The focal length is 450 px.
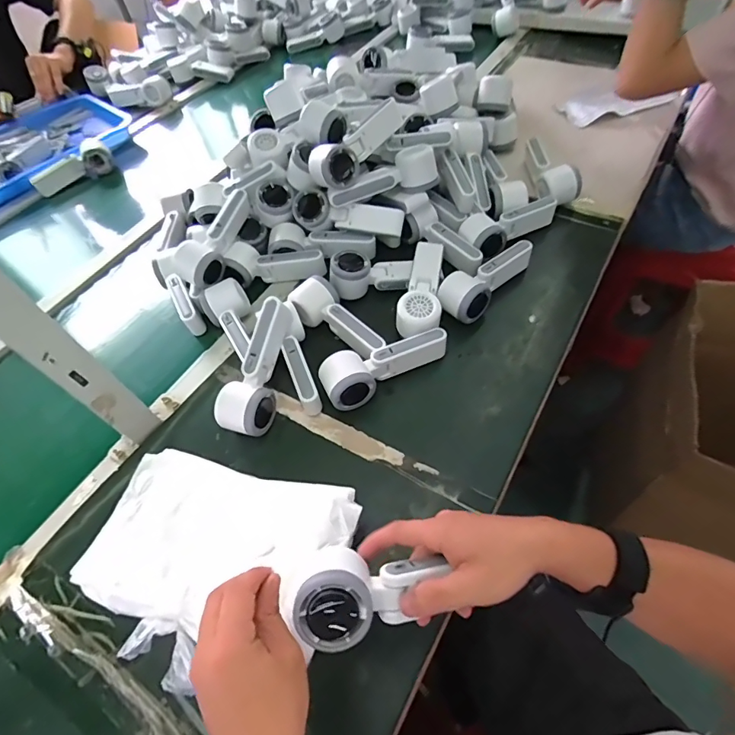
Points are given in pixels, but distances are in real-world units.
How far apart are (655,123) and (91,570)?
1.070 m

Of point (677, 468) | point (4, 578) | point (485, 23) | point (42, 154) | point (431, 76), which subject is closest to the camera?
point (4, 578)

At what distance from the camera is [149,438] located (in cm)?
57.1

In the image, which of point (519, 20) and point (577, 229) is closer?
point (577, 229)

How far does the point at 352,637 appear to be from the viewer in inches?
13.06

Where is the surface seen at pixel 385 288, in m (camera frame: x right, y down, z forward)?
(0.026, -0.117, 0.660)

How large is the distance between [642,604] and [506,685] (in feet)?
0.747

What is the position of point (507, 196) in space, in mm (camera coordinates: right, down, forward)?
(223, -271, 703)

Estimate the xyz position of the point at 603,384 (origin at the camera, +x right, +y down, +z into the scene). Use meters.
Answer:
(0.711, 0.050, 1.329)

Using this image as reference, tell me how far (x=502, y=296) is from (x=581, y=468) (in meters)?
0.859

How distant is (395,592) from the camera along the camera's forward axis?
0.353 m

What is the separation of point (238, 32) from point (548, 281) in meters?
1.126

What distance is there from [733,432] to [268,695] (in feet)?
4.284

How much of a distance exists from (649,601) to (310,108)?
731 mm

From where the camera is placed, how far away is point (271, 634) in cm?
31.9

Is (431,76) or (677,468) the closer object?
(677,468)

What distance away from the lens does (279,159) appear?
697 mm

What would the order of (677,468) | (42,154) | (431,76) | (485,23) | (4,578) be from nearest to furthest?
1. (4,578)
2. (677,468)
3. (431,76)
4. (42,154)
5. (485,23)

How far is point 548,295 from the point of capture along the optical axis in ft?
2.163

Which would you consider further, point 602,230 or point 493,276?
point 602,230

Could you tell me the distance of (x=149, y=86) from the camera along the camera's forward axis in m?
1.126

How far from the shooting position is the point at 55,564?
19.35 inches

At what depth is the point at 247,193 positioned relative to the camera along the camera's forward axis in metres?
0.695
